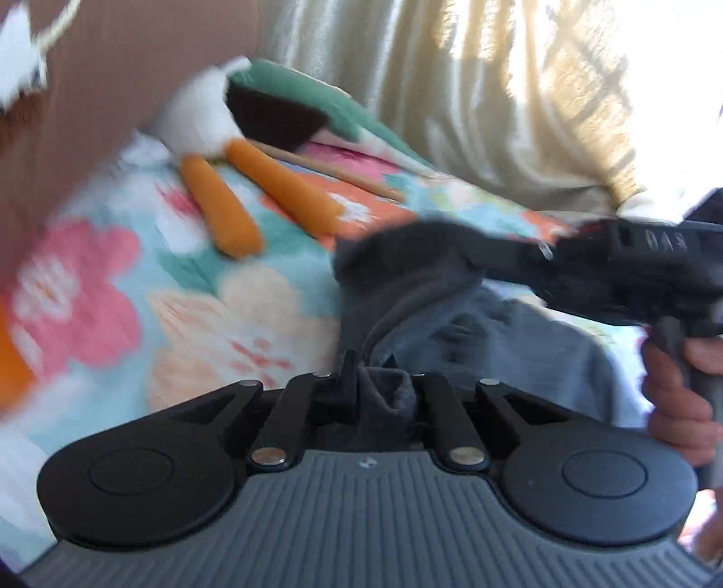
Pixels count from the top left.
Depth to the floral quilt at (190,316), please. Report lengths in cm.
That's 20.1 centimeters.
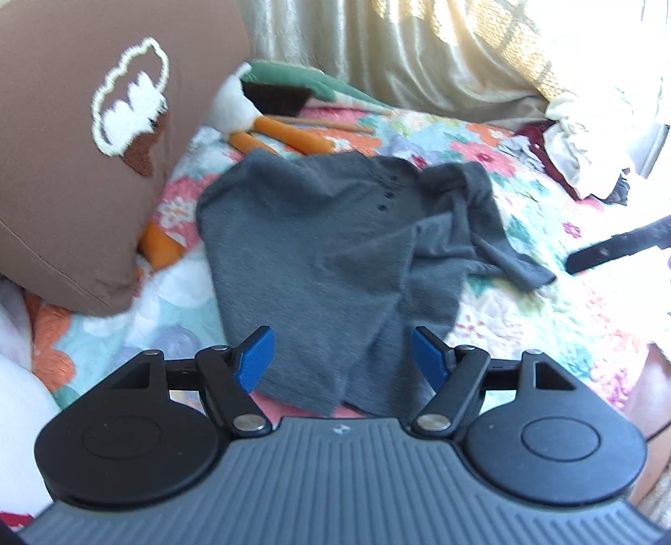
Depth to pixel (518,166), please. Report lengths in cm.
That's 61.4 centimeters.
